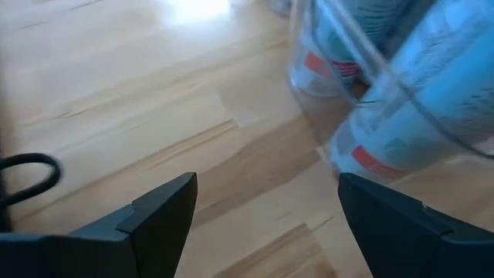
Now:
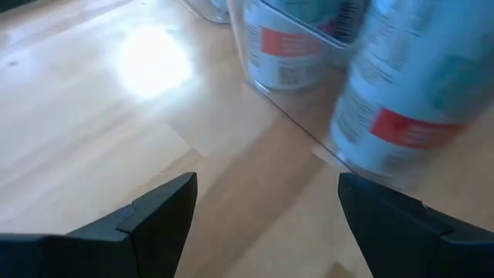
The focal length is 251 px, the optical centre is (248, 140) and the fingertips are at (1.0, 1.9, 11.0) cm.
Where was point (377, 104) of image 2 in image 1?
[359, 141]
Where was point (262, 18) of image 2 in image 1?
[313, 45]
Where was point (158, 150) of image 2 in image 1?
[206, 112]
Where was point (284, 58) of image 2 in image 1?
[317, 74]
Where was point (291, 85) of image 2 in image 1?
[317, 93]
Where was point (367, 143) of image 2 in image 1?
[348, 159]
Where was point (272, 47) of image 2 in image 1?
[312, 65]
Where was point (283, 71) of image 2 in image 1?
[314, 82]
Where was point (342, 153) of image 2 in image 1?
[333, 157]
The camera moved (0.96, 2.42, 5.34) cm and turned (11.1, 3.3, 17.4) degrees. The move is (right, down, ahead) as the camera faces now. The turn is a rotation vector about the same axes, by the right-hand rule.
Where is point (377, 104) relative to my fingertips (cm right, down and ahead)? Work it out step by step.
Match in image 1: (359, 141)
Lens distortion: small
Corrected for the turn = (359, 141) rotated by (-11.1, -3.3, -17.4) degrees = (346, 158)
Parallax in y = 158 − 104 = 54 px
Pixels from centre = 158 − 140 = 18 px
Depth = (focal length × move down − pixels from centre × move ahead) / parallax = (251 × 2.42 − 18 × 5.34) / 54 = (607.42 − 96.12) / 54 = 511.3 / 54 = 9.5 cm
Right of the camera = (x − centre x) × depth / focal length = (377 − 248) × 9.5 / 251 = 4.9 cm
Down from the camera = (y − centre y) × depth / focal length = (104 − 140) × 9.5 / 251 = -1.4 cm
Offset = (right, down, depth) − fingertips = (4.9, -1.4, 9.5) − (1.0, 1.9, 11.0) = (3.9, -3.3, -1.5) cm
Is that point where the fingertips would close? no
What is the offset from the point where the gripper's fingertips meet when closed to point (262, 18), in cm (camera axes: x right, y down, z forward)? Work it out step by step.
Match in image 1: (313, 45)
Lens distortion: small
Corrected for the turn = (313, 45) rotated by (-11.1, -3.3, -17.4) degrees = (273, 86)
Parallax in y = 86 − 18 = 68 px
Pixels from centre = 86 − 140 = -54 px
Depth = (focal length × move down − pixels from centre × move ahead) / parallax = (251 × 2.42 − (-54) × 5.34) / 68 = (607.42 − (-288.36)) / 68 = 895.78 / 68 = 13.2 cm
Right of the camera = (x − centre x) × depth / focal length = (262 − 248) × 13.2 / 251 = 0.7 cm
Down from the camera = (y − centre y) × depth / focal length = (18 − 140) × 13.2 / 251 = -6.4 cm
Offset = (right, down, depth) − fingertips = (0.7, -6.4, 13.2) − (1.0, 1.9, 11.0) = (-0.3, -8.3, 2.2) cm
Is that point where the fingertips would close? no
